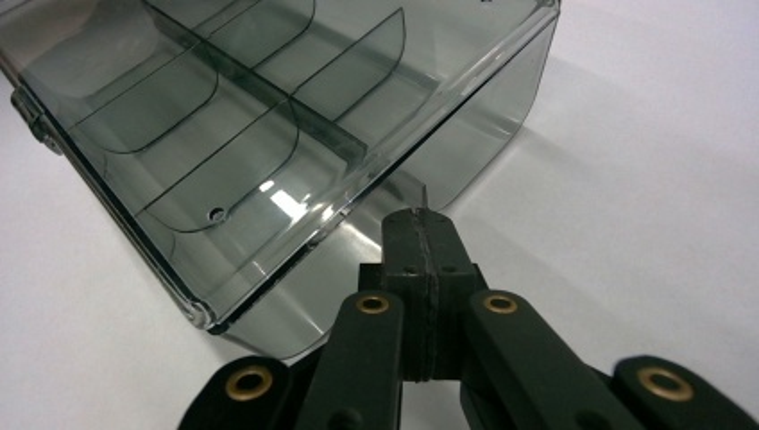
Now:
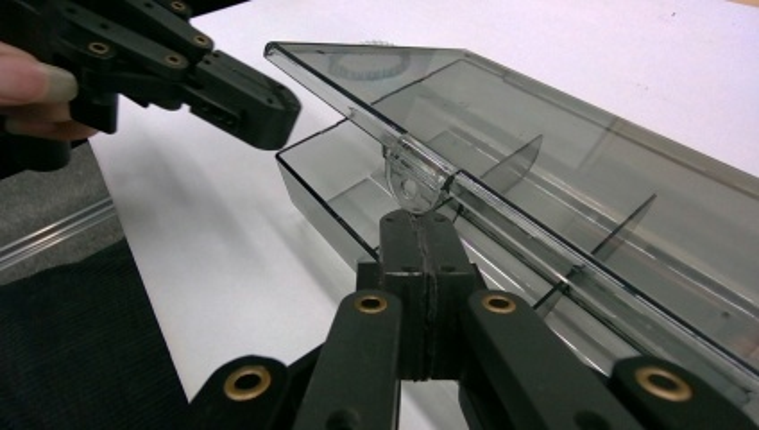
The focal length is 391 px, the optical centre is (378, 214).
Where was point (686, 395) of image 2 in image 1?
on the gripper
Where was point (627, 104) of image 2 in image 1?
out of view
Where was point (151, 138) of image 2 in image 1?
out of view
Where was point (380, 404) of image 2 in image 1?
on the gripper
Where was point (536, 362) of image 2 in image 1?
on the gripper
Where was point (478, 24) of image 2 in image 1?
out of view
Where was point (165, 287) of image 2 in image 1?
out of view
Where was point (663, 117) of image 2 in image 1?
out of view
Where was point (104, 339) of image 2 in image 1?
out of view
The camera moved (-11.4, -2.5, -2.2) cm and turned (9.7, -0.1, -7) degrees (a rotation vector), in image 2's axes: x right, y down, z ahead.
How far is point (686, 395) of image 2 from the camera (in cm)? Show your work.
Match in image 1: it moves with the camera, so can't triangulate
Depth by eye ≈ 5.1 cm
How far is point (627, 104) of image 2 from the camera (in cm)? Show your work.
Match in image 1: out of view, so can't triangulate
Depth by eye ≈ 25.6 cm
